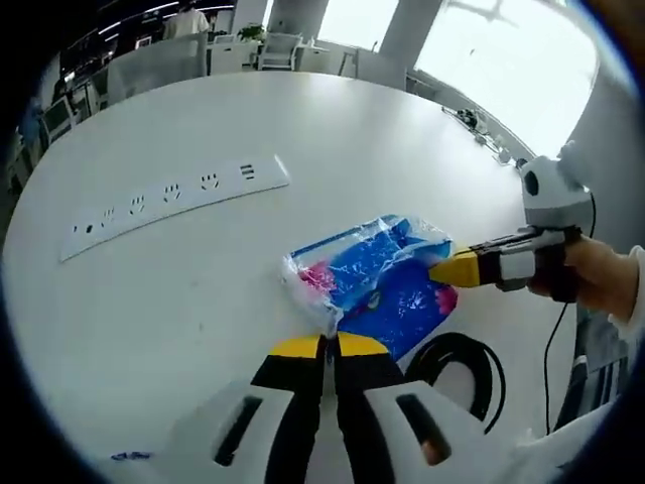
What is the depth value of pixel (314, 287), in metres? 0.132 metres
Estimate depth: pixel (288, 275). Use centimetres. 14.2 centimetres
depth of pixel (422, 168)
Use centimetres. 30.9 centimetres
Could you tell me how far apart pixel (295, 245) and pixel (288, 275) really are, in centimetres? 3.2 centimetres
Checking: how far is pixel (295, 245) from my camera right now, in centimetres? 16.7 centimetres
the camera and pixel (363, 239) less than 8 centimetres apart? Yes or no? No
